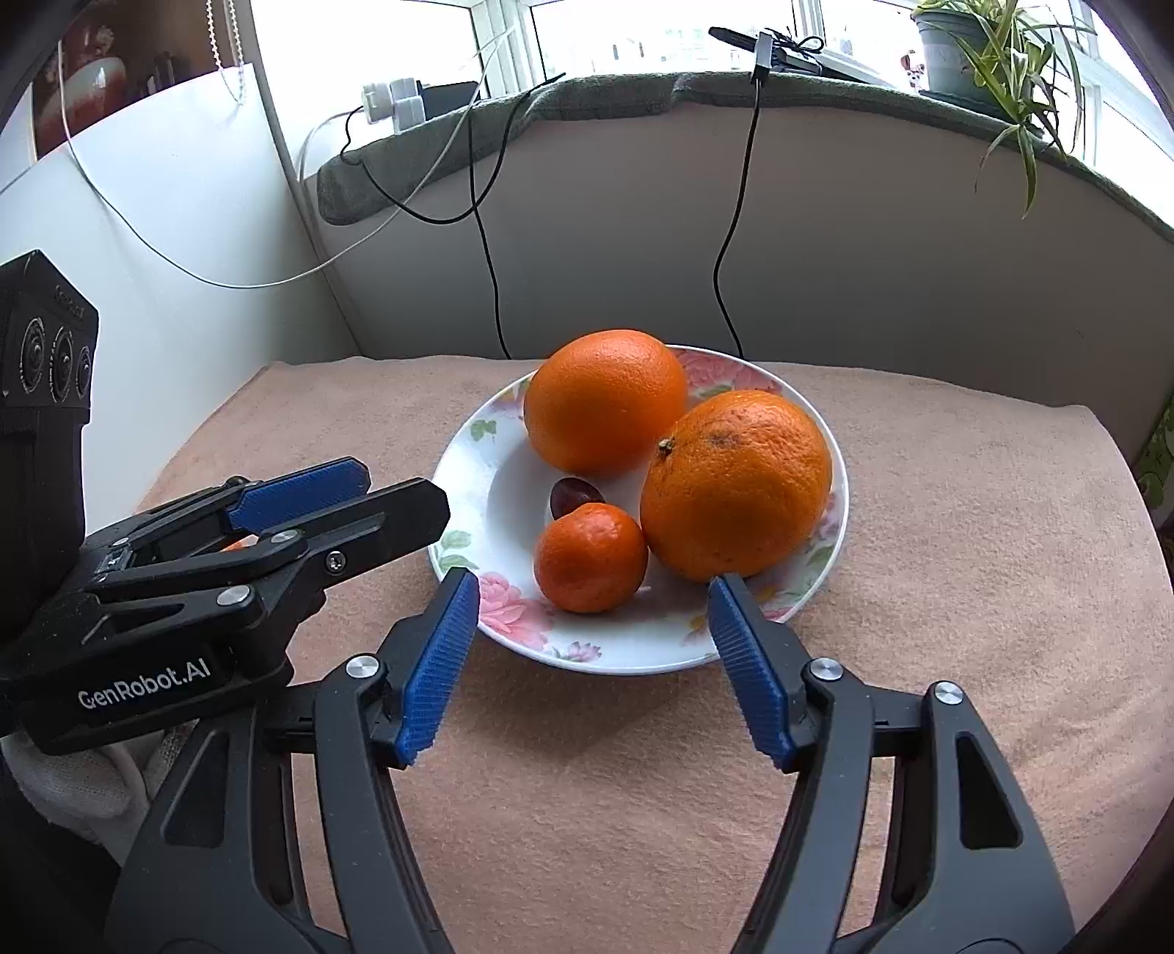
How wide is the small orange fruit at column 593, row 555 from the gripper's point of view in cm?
approximately 4.1 cm

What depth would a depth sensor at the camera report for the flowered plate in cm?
approximately 21.3 cm

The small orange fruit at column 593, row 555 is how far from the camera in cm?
approximately 14.7 cm

